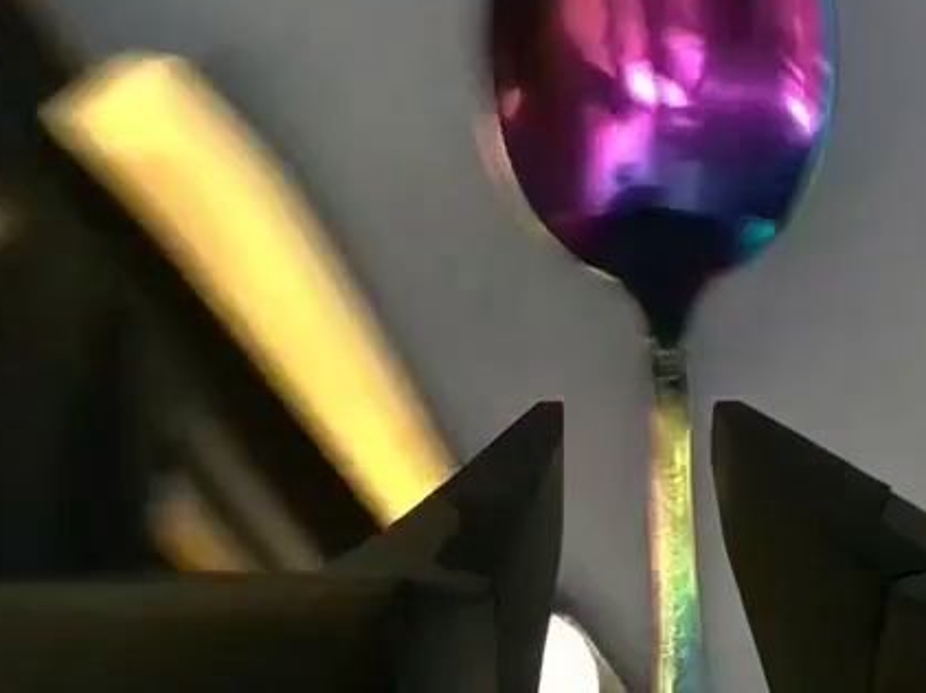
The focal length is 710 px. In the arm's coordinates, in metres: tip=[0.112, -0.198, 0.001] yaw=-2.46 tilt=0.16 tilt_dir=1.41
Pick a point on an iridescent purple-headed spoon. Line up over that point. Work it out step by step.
Iridescent purple-headed spoon: pixel (663, 91)
Going straight down, the gripper lands at: (640, 368)
Gap right in the image ≈ 0.002 m
Gap up in the image ≈ 0.050 m
Image right, in the arm's axes = (cos(yaw), sin(yaw)) = (cos(-2.46), sin(-2.46)) = (-0.777, -0.630)
Image up, in the arm's axes = (-sin(yaw), cos(yaw)) = (0.630, -0.777)
Move = gap right · image right + gap up · image up = 0.002 · (-0.777, -0.630) + 0.050 · (0.630, -0.777) = (0.030, -0.040) m
Goal = tip + move = (0.112, -0.198) + (0.030, -0.040) = (0.142, -0.238) m
Length of the move = √(0.030² + (-0.040)²) = 0.050 m
Lined up before the move (within 0.02 m)? 0.050 ≥ 0.02, so no
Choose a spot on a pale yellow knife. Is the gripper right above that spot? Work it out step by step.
Pale yellow knife: pixel (238, 279)
Going straight down, the gripper lands at: (640, 368)
Gap right in the image ≈ -0.069 m
Gap up in the image ≈ 0.016 m
Image right, in the arm's axes = (cos(yaw), sin(yaw)) = (cos(-2.46), sin(-2.46)) = (-0.777, -0.630)
Image up, in the arm's axes = (-sin(yaw), cos(yaw)) = (0.630, -0.777)
Move = gap right · image right + gap up · image up = -0.069 · (-0.777, -0.630) + 0.016 · (0.630, -0.777) = (0.064, 0.031) m
Goal = tip + move = (0.112, -0.198) + (0.064, 0.031) = (0.176, -0.167) m
Length of the move = √(0.064² + 0.031²) = 0.071 m
Lined up (within 0.02 m)? 0.071 ≥ 0.02, so no
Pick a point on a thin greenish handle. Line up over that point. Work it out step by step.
Thin greenish handle: pixel (672, 485)
Going straight down, the gripper lands at: (640, 368)
Gap right in the image ≈ 0.008 m
Gap up in the image ≈ -0.026 m
Image right, in the arm's axes = (cos(yaw), sin(yaw)) = (cos(-2.46), sin(-2.46)) = (-0.777, -0.630)
Image up, in the arm's axes = (-sin(yaw), cos(yaw)) = (0.630, -0.777)
Move = gap right · image right + gap up · image up = 0.008 · (-0.777, -0.630) + (-0.026) · (0.630, -0.777) = (-0.023, 0.015) m
Goal = tip + move = (0.112, -0.198) + (-0.023, 0.015) = (0.089, -0.183) m
Length of the move = √((-0.023)² + 0.015²) = 0.027 m
Lined up before the move (within 0.02 m)? 0.027 ≥ 0.02, so no
